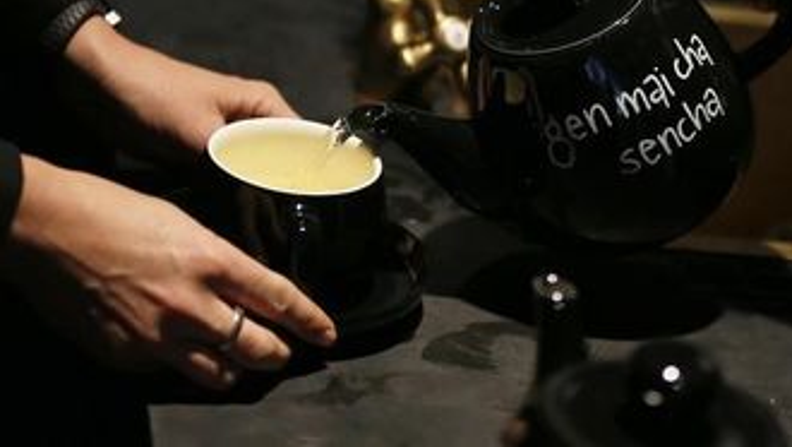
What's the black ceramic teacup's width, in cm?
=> 8
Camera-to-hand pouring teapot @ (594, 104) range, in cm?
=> 124
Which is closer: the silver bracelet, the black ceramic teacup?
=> black ceramic teacup
